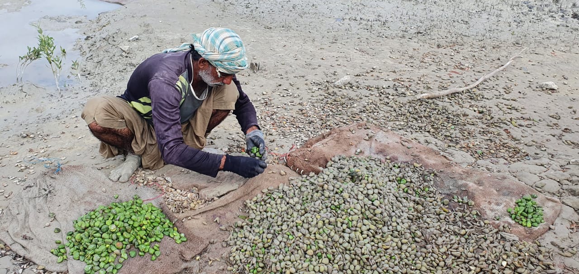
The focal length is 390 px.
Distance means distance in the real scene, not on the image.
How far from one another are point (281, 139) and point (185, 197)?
1319 mm

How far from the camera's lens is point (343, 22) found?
316 inches

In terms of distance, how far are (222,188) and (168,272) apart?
2.72 ft

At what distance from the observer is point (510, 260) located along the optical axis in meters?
2.42

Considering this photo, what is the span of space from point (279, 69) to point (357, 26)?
2.72 m

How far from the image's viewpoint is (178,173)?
3.45m

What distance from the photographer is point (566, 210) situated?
2816 millimetres

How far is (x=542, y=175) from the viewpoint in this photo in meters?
3.29

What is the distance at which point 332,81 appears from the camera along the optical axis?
18.1ft

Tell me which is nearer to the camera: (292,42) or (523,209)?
(523,209)

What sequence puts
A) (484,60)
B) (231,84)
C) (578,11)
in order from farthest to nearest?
(578,11), (484,60), (231,84)

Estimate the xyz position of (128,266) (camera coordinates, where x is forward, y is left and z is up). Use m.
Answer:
(2.56, 1.07, -0.86)

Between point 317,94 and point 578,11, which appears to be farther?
point 578,11

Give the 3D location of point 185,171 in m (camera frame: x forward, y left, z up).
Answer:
(3.46, 0.93, -0.31)

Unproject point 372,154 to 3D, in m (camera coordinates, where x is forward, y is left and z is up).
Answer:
(3.47, -0.75, -0.15)

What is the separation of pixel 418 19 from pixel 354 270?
705cm

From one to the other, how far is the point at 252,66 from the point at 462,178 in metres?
3.68

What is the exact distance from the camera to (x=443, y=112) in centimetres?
460

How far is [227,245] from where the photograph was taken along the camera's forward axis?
2729 mm

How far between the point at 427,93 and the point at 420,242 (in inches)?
111

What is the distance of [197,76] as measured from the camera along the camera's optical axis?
3068 mm

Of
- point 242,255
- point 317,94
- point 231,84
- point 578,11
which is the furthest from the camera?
point 578,11

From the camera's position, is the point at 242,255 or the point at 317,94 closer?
the point at 242,255
